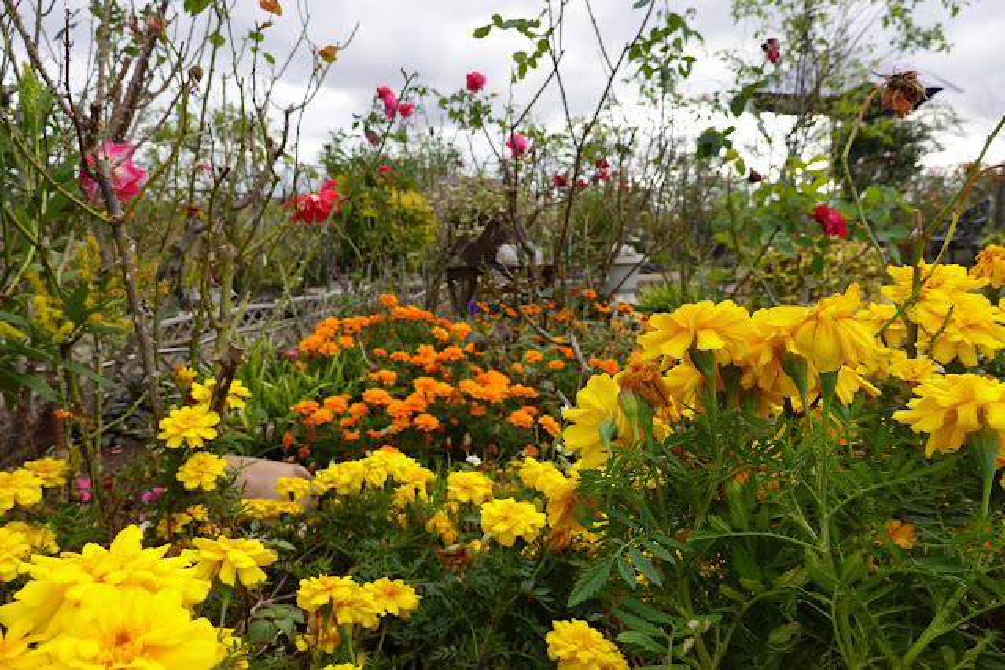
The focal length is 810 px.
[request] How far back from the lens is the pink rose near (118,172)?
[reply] 95.0 centimetres
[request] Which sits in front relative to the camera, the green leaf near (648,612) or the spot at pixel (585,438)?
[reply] the green leaf near (648,612)
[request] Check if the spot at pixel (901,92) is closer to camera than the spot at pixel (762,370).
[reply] no
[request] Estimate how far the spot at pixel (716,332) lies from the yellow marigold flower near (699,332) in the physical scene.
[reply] 1.0 centimetres
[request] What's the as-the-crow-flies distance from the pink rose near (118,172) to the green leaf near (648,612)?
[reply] 80.5 centimetres
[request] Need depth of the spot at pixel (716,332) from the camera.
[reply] 48.5 centimetres
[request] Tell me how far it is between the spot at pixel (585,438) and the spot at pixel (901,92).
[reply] 37.5 centimetres
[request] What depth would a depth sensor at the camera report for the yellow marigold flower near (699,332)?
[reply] 48.6 centimetres
